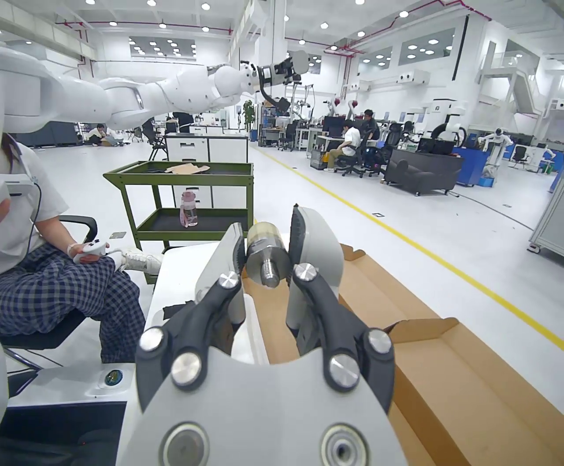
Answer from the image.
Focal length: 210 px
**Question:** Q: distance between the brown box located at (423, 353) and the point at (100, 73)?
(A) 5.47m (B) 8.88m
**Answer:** B

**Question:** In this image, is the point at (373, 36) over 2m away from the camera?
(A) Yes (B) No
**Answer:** A

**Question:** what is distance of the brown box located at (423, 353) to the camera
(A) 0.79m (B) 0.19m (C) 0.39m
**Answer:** C

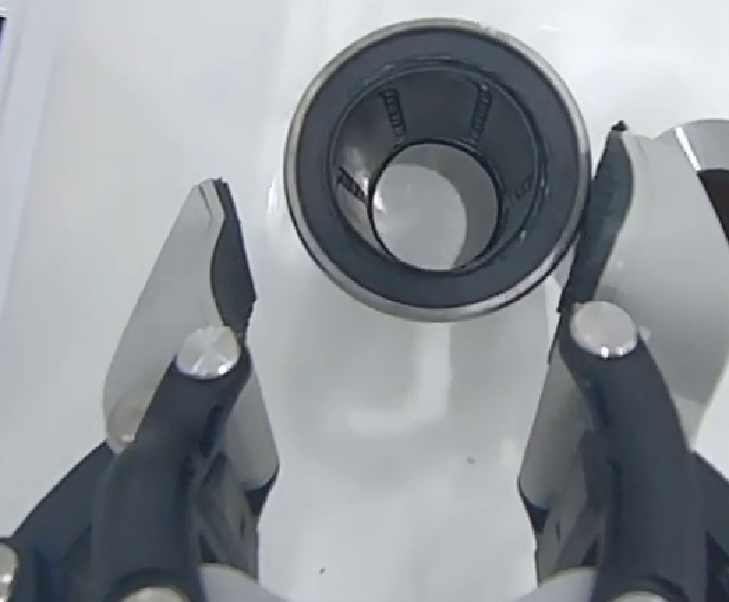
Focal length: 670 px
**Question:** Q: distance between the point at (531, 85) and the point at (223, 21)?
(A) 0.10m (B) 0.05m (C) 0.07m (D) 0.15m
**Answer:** A

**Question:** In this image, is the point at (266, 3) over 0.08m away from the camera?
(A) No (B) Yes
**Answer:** B

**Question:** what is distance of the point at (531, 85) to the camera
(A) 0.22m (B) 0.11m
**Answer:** B

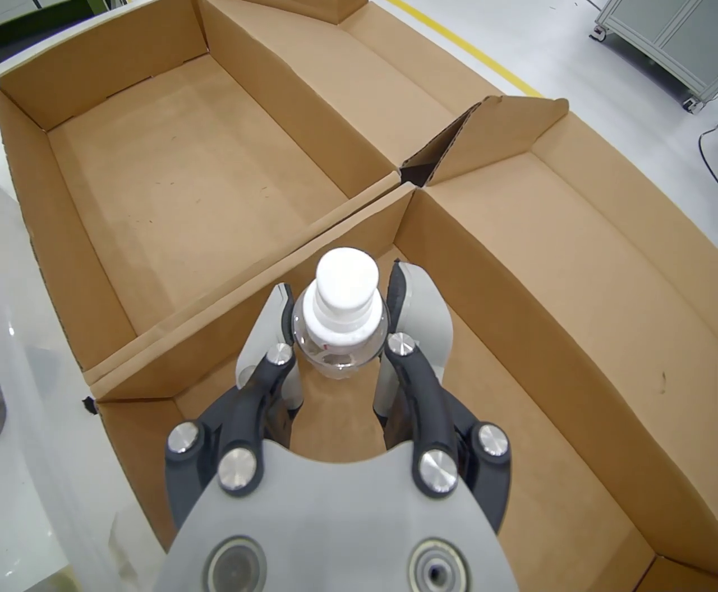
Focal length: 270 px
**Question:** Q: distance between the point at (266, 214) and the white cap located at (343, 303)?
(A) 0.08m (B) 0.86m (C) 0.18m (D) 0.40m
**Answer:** C

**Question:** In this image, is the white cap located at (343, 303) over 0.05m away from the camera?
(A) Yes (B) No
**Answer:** A

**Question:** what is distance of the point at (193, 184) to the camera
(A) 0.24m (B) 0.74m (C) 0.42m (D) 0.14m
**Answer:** A

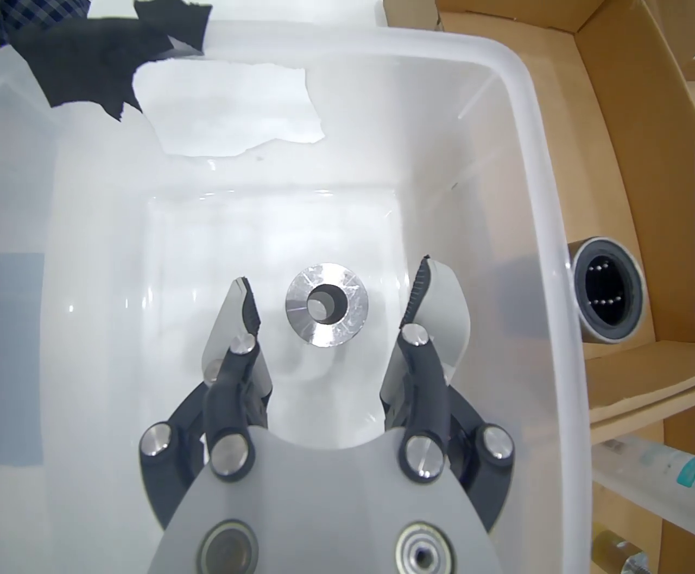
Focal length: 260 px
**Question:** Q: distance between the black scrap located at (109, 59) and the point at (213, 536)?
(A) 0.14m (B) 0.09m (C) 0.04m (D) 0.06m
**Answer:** A

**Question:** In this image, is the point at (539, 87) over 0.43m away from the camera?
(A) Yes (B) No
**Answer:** B

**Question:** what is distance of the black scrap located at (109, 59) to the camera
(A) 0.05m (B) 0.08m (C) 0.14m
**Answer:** B

